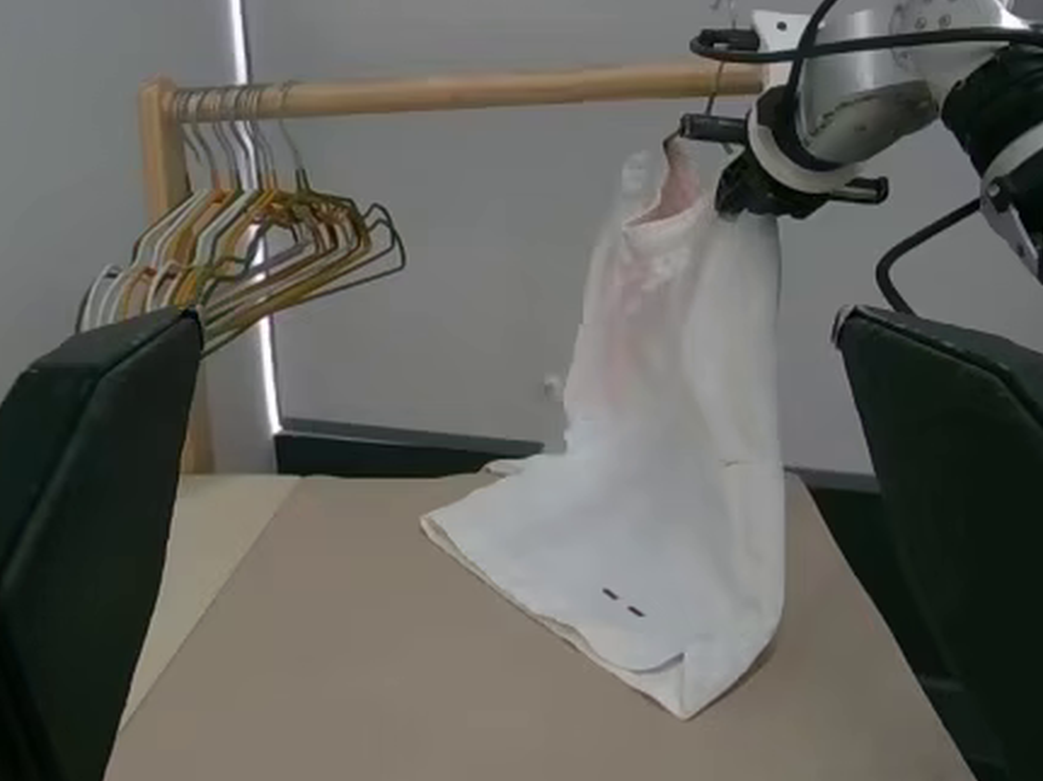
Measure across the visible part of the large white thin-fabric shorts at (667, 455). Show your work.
Real size ~ 24.6 cm
Opposite edges: (564, 639), (781, 256)
Size in the image = sqrt((781 - 564)**2 + (639 - 256)**2) = 440 px
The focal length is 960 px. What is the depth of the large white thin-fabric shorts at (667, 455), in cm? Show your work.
Depth = focal length * real size / size in the image = 960 * 24.6 / 440 = 53.7 cm
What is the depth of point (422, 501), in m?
0.721
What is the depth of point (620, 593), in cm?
56.5
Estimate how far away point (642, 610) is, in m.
0.542
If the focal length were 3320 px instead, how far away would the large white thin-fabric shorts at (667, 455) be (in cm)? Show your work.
Depth = focal length * real size / size in the image = 3320 * 24.6 / 440 = 185.6 cm
